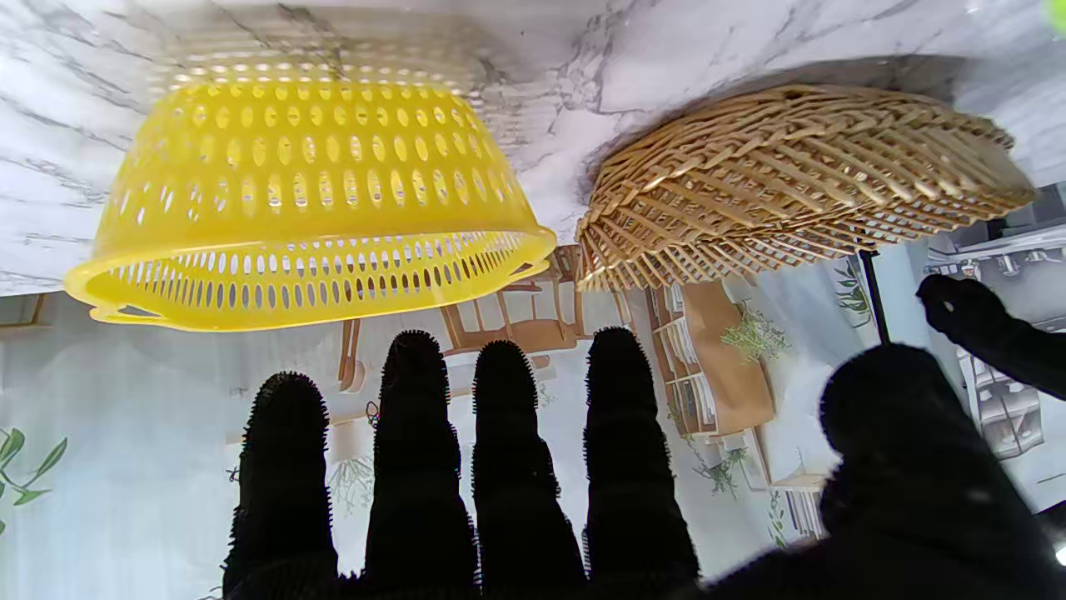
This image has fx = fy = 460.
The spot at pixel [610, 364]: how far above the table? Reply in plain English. Its height is 11.9 cm.
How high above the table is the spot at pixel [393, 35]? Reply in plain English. It's 0.0 cm up.
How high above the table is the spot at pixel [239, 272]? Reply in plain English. It's 4.2 cm up.
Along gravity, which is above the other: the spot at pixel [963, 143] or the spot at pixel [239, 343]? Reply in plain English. The spot at pixel [963, 143] is higher.
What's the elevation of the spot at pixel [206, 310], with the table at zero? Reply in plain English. Its height is 6.2 cm.
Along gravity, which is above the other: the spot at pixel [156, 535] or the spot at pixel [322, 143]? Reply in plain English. It's the spot at pixel [156, 535].
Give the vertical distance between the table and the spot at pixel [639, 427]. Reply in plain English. It's 13.4 cm up.
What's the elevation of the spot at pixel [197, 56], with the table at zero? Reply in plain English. Its height is 0.0 cm.
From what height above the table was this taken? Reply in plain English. It's 11.5 cm up.
